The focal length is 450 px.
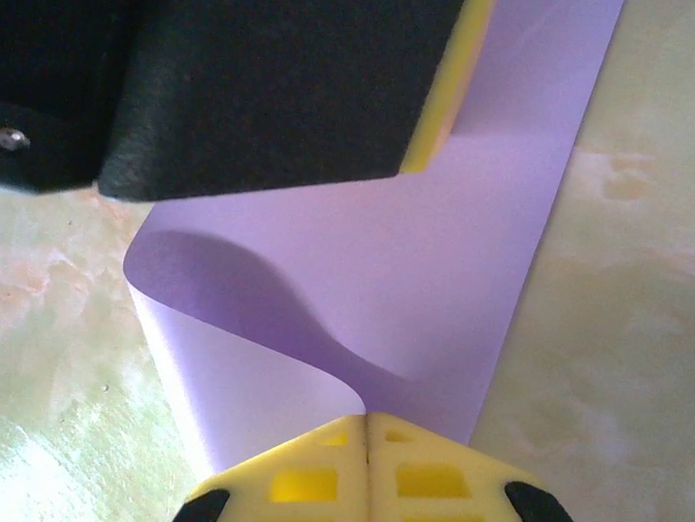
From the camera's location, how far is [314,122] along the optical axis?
0.05 m

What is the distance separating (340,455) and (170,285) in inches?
2.99

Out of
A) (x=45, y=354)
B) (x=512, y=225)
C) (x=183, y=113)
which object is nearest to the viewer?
(x=183, y=113)

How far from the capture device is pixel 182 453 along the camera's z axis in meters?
0.13

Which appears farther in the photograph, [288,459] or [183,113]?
[288,459]

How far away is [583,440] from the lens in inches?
3.49

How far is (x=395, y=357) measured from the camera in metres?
0.10

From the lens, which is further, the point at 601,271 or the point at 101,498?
the point at 101,498

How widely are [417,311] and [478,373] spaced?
0.02m

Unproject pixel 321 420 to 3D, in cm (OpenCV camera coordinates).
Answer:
(-0.6, 3.8, 10.7)

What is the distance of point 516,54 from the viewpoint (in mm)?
95

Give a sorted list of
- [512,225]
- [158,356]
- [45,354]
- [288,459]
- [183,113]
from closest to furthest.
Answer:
[183,113] < [288,459] < [512,225] < [158,356] < [45,354]

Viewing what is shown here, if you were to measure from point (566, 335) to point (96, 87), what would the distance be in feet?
0.29

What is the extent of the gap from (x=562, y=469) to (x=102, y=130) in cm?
9.9

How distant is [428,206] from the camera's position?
0.330ft

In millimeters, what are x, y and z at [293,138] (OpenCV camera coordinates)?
(-6, -14, 51)

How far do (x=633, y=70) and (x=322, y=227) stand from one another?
7.3cm

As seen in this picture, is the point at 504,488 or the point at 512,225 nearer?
the point at 504,488

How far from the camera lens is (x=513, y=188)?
0.09 metres

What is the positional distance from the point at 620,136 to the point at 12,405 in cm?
19.9

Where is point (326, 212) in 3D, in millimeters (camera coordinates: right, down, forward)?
(-5, -12, 109)

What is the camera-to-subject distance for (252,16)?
4.4 cm

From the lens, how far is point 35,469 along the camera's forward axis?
15.2 centimetres
